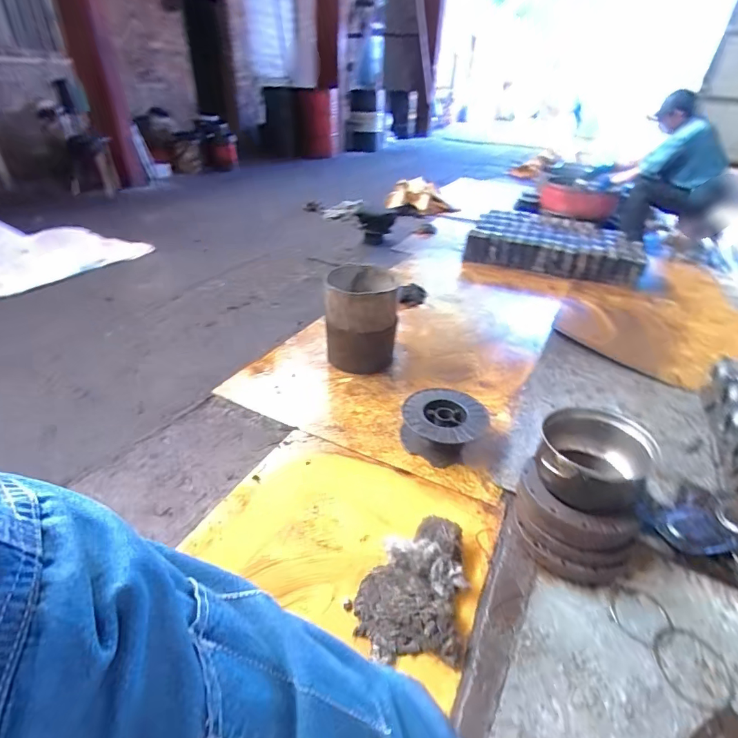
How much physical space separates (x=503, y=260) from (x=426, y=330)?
997mm

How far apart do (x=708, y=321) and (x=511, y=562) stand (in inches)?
70.13

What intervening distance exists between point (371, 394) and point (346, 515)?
1.699 feet

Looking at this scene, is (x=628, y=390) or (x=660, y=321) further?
(x=660, y=321)

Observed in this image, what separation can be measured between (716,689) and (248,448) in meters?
1.180

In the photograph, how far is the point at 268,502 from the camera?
3.611 ft

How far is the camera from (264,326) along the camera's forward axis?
214.2 centimetres

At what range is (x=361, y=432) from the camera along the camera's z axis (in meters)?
1.340

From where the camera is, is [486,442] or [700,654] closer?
[700,654]

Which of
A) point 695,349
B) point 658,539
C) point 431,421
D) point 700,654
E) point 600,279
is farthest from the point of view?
point 600,279

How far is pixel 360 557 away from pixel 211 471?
0.566 m

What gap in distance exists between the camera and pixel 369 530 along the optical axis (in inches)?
40.77

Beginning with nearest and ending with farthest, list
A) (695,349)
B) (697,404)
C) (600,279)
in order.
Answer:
(697,404), (695,349), (600,279)

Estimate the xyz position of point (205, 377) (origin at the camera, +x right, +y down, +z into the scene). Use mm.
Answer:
(-658, 35, 1727)

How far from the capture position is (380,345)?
61.56 inches

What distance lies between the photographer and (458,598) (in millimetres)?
901

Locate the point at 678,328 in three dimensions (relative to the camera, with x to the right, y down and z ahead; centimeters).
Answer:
(141.3, -18.7, 196.1)

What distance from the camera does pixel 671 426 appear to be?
1.333m

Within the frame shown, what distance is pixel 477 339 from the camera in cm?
180.0

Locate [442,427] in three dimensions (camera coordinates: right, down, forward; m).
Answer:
(0.206, 0.165, 1.209)

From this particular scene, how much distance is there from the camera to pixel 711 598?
0.866 metres

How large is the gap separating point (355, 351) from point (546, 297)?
1.167 m
